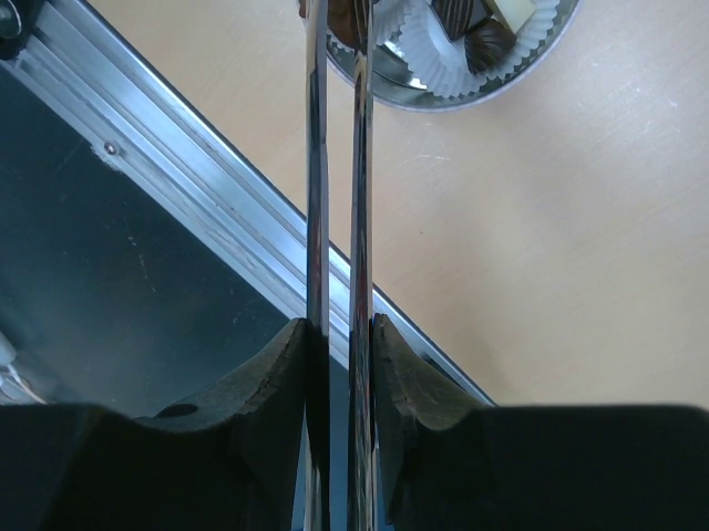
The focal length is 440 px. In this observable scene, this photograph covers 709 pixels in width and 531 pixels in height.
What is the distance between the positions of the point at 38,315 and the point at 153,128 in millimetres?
303

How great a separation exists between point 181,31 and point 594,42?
25.7 cm

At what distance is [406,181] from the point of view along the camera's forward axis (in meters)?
0.32

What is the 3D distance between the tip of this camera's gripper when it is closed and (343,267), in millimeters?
215

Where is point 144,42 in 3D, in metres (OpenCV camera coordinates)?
(-0.146, -0.156, 0.298)

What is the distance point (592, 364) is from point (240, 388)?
14.52 inches

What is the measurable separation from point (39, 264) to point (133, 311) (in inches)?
4.10

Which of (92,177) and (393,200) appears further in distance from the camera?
(92,177)

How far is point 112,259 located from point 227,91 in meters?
0.21

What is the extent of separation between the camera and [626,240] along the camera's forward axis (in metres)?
0.30

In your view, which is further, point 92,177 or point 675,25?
point 92,177

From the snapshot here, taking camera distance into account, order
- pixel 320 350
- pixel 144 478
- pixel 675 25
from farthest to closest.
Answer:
pixel 675 25 → pixel 320 350 → pixel 144 478

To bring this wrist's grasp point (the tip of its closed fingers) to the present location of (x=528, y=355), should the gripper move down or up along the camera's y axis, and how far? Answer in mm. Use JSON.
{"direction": "down", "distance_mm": 57}

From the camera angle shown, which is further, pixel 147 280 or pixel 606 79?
pixel 147 280

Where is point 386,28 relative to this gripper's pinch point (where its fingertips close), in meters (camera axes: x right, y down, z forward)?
(0.021, -0.150, 0.087)

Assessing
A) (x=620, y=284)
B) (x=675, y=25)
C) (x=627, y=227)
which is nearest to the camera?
(x=675, y=25)

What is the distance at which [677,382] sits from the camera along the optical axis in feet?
1.19

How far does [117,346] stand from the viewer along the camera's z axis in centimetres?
48.8

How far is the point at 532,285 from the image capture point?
0.34 m

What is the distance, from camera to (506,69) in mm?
229

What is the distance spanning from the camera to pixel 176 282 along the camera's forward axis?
16.29 inches

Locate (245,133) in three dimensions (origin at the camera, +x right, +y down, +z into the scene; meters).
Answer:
(-0.082, -0.100, 0.321)

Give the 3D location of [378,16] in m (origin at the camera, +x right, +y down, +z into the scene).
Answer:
(0.012, -0.137, 0.235)

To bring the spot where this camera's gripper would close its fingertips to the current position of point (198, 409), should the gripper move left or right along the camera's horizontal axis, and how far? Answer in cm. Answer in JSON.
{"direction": "left", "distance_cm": 2.1}

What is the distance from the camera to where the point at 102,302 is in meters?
0.45

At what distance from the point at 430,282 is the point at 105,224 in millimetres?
293

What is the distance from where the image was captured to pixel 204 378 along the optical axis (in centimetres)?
48.8
